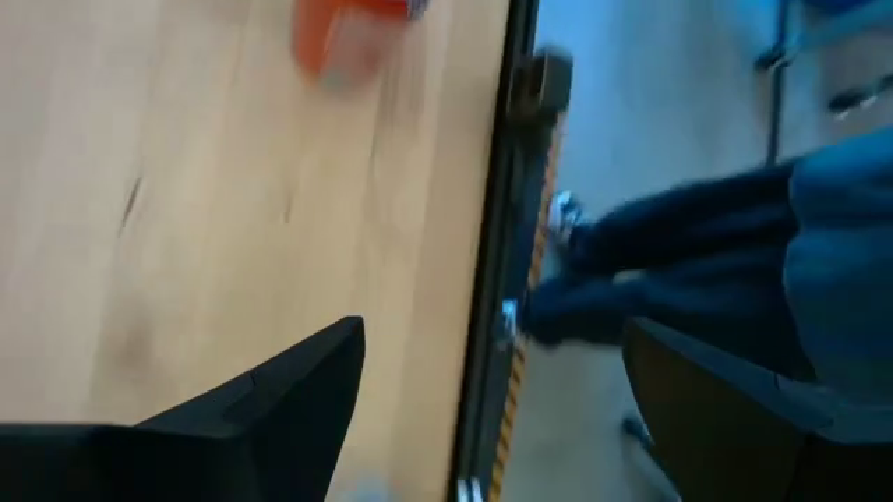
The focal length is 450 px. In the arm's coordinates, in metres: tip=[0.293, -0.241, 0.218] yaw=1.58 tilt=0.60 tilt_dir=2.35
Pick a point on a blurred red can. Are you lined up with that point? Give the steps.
Blurred red can: pixel (349, 32)
Going straight down, the gripper lands at: (322, 299)
Error right in the image ≈ -0.004 m
Error up in the image ≈ 0.146 m
Image right, in the arm's axes = (cos(yaw), sin(yaw)) = (cos(1.58), sin(1.58)) = (-0.009, 1.000)
Image up, in the arm's axes = (-sin(yaw), cos(yaw)) = (-1.000, -0.009)
Move = error right × image right + error up × image up = -0.004 × (-0.009, 1.000) + 0.146 × (-1.000, -0.009) = (-0.146, -0.005) m
Goal = tip + move = (0.293, -0.241) + (-0.146, -0.005) = (0.147, -0.246) m
Distance to move = √((-0.146)² + (-0.005)²) = 0.146 m
Lined up (within 0.02 m)? 0.146 ≥ 0.02, so no
